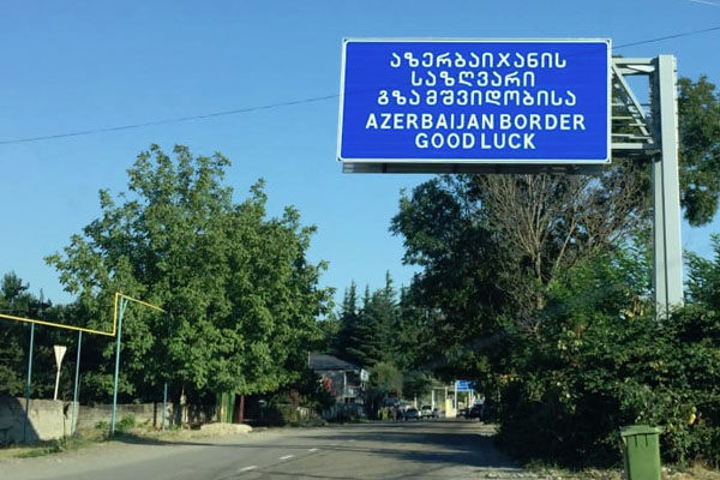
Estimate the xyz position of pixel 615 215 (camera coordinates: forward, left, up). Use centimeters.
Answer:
(3238, -1020, 98)

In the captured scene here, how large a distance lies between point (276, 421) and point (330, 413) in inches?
711

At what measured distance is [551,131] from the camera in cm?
1638

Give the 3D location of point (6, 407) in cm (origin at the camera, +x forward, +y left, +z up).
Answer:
(2731, 1193, -565)

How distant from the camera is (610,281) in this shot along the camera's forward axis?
62.1 feet

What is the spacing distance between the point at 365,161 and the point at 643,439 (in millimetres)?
7406

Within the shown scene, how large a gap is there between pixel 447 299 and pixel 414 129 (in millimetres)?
22452

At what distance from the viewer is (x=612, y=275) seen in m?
19.0

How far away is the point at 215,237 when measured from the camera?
3616 centimetres

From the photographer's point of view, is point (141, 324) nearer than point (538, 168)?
No

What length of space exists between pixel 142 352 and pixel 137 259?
15.9 feet

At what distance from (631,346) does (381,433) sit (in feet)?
72.0

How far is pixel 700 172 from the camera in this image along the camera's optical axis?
33812 millimetres

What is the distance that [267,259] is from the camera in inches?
1574

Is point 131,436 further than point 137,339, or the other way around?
point 137,339

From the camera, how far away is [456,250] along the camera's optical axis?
1446 inches

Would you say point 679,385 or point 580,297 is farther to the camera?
point 580,297

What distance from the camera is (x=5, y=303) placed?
4553cm

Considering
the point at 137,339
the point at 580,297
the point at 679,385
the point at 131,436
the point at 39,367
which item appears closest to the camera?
the point at 679,385

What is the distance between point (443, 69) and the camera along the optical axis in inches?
658

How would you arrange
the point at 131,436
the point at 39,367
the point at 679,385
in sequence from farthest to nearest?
the point at 39,367 → the point at 131,436 → the point at 679,385

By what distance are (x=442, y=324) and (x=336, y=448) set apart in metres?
16.1

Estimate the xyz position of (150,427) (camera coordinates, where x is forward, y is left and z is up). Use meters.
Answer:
(35.19, 9.11, -8.17)
